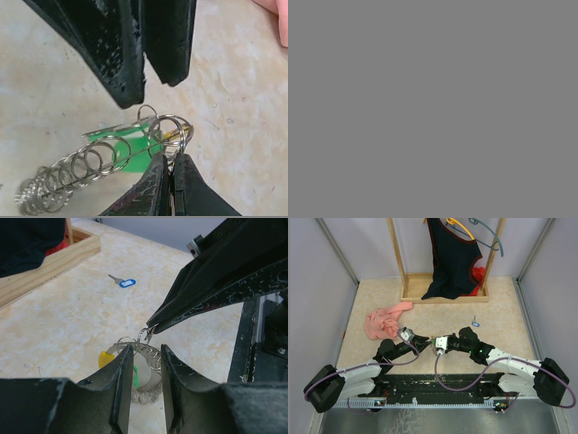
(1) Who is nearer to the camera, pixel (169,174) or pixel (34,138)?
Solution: pixel (169,174)
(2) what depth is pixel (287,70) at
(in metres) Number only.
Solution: 0.448
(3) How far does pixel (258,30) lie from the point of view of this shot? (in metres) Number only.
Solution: 0.442
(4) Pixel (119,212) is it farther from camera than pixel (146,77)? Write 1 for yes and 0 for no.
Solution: 0
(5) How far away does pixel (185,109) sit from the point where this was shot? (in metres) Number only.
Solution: 0.351
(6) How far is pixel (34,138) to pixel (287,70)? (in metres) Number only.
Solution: 0.329
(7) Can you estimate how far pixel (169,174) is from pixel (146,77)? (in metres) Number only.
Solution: 0.224
